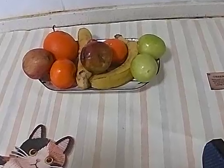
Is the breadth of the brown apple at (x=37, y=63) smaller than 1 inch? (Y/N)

N

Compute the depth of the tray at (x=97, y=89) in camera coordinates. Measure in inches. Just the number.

21.0

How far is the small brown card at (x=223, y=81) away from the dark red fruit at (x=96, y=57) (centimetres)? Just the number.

28.3

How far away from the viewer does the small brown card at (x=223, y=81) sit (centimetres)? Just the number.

51.9

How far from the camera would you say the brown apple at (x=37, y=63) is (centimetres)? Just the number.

52.6

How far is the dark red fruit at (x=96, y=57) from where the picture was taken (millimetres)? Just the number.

505

